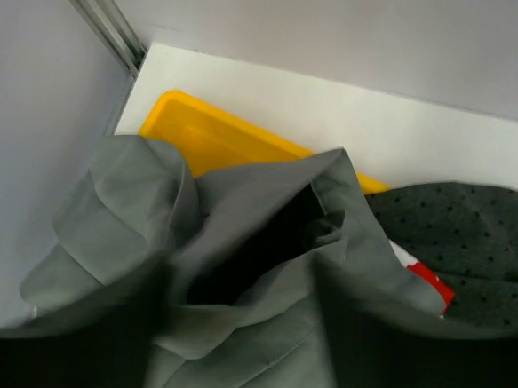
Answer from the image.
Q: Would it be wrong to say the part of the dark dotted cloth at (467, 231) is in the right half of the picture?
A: no
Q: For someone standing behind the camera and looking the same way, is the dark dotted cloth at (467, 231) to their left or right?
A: right
